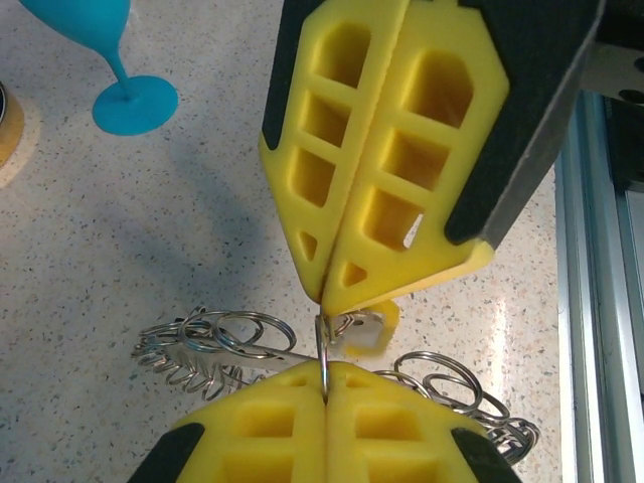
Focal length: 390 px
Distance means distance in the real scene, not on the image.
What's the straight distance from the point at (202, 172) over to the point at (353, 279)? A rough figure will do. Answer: 26 cm.
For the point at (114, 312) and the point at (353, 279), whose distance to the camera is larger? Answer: The point at (114, 312).
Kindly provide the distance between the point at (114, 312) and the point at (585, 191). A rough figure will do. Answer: 36 cm.
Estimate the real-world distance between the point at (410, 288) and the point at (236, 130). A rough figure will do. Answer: 30 cm.
